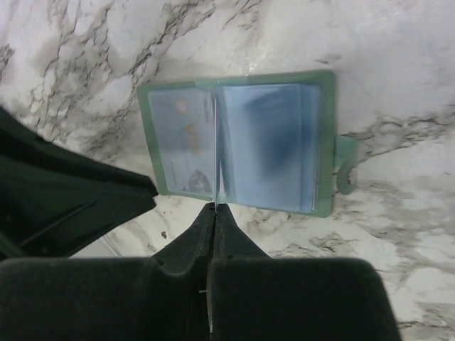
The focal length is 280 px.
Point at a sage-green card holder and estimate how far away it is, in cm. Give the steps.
Position in the image: (249, 140)
Edges: (244, 76), (254, 206)
Apparent size = sqrt((254 - 244)^2 + (206 - 76)^2) = 130 px
Actual size ≈ 10.5 cm
Depth = focal length * actual size / apparent size = 280 * 10.5 / 130 = 22.6 cm
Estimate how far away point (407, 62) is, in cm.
15.5
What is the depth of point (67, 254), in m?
0.18
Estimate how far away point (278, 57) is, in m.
0.18
